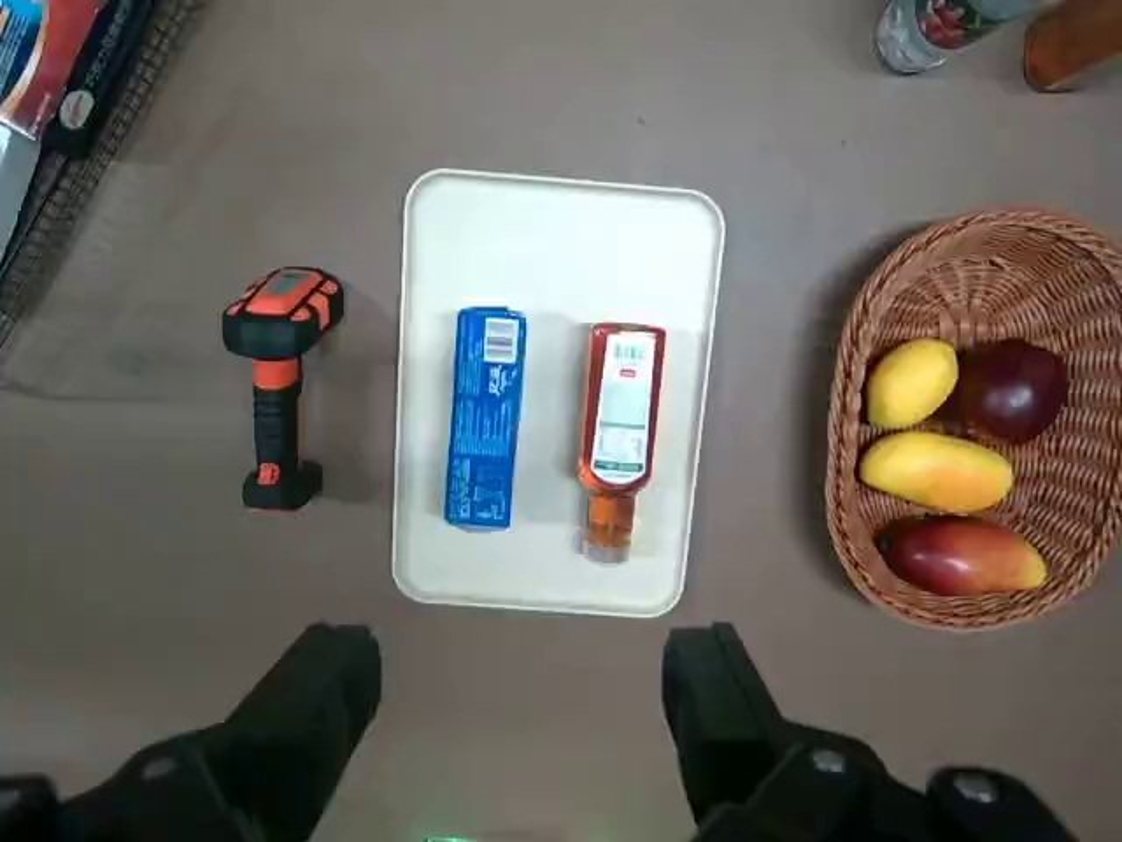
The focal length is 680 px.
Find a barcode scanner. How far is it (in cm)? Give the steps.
Pixel: (286, 311)
Opposite edges: (283, 269), (283, 509)
Apparent size = 509 - 269 = 240 px
Physical size: about 19.1 cm
Distance from the camera = focal length * physical size / apparent size = 680 * 19.1 / 240 = 54.1 cm
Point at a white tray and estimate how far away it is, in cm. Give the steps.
Pixel: (574, 255)
Opposite edges: (536, 610), (567, 181)
Apparent size = sqrt((567 - 536)^2 + (610 - 181)^2) = 430 px
Physical size: about 38.0 cm
Distance from the camera = focal length * physical size / apparent size = 680 * 38.0 / 430 = 60.1 cm
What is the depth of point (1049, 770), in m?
0.66
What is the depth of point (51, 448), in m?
0.60
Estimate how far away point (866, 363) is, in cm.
57.9
